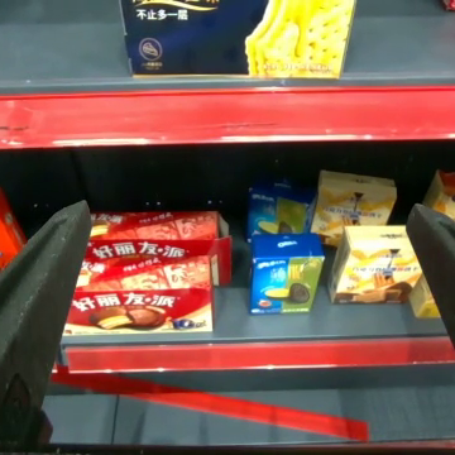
The distance between the camera and the blue box at pixel [288, 253] comes out to 57 cm.
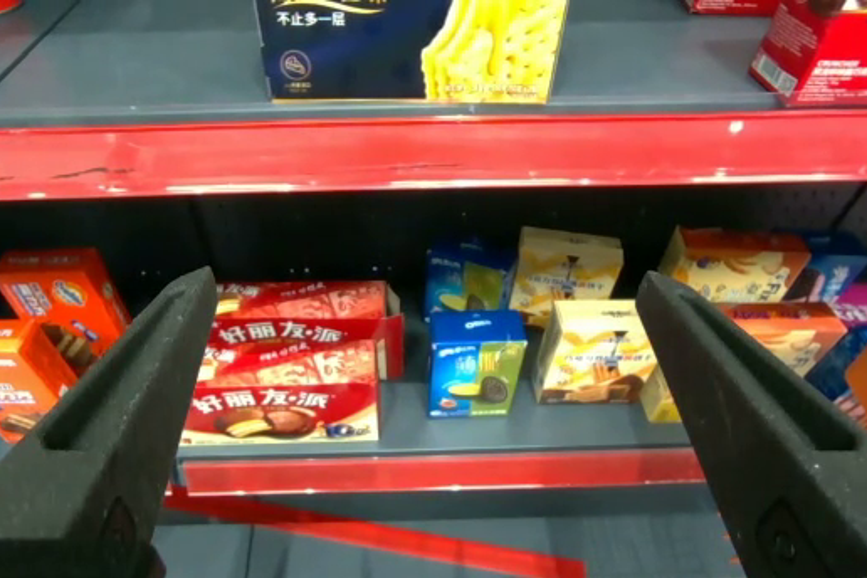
The distance between the camera and the blue box at pixel [479, 336] comes out to 57 cm.
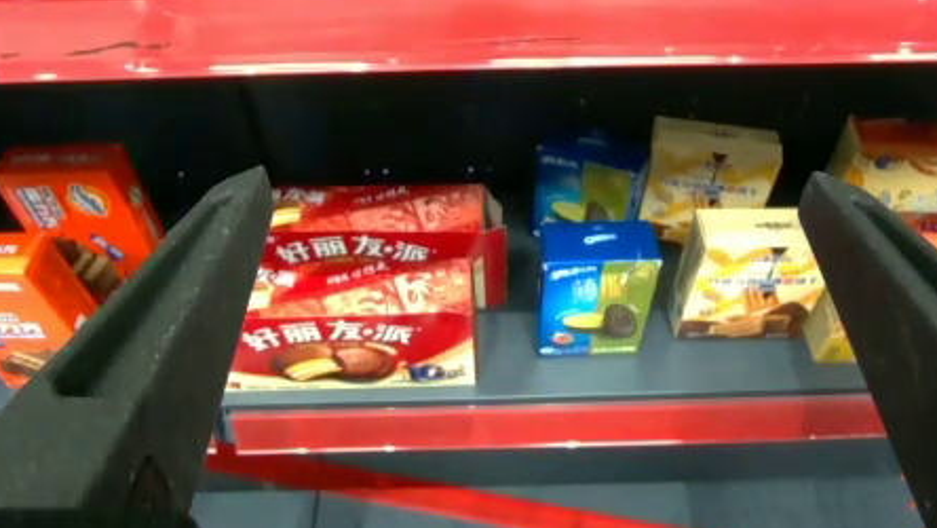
The distance between the camera and the blue box at pixel [602, 256] comes out to 57 cm.
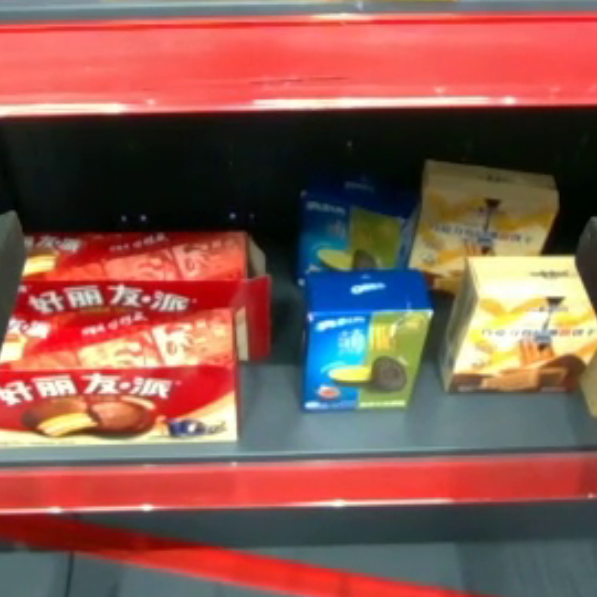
The distance between the camera and the blue box at pixel [370, 306] comes out to 57 cm.
